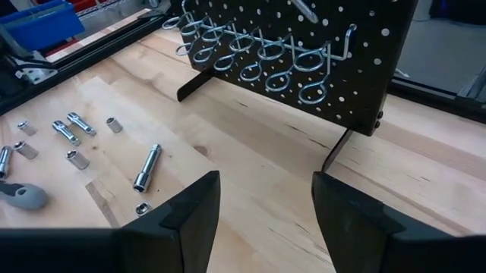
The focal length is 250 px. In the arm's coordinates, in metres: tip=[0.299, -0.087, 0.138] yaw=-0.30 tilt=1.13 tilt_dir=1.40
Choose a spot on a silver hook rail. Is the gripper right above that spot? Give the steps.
Silver hook rail: at (261, 55)
Going straight down, the gripper lands at: (298, 270)
Error right in the picture ≈ -0.006 m
Error up in the picture ≈ 0.211 m
Picture right, in the arm's axes = (cos(yaw), sin(yaw)) = (cos(-0.30), sin(-0.30)) = (0.955, -0.296)
Picture up, in the arm's axes = (-sin(yaw), cos(yaw)) = (0.296, 0.955)
Move = error right × picture right + error up × picture up = -0.006 × (0.955, -0.296) + 0.211 × (0.296, 0.955) = (0.057, 0.203) m
New position = tip + move = (0.299, -0.087) + (0.057, 0.203) = (0.356, 0.116) m
Length of the move = √(0.057² + 0.203²) = 0.211 m
Lined up (within 0.02 m)? 0.211 ≥ 0.02, so no
